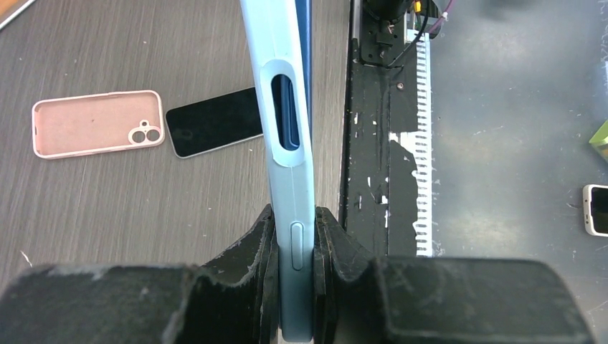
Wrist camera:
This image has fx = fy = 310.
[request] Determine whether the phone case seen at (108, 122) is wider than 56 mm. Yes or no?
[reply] yes
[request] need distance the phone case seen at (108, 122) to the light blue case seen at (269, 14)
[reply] about 415 mm
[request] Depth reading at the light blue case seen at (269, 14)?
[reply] about 68 mm
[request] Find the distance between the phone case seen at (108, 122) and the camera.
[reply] about 400 mm
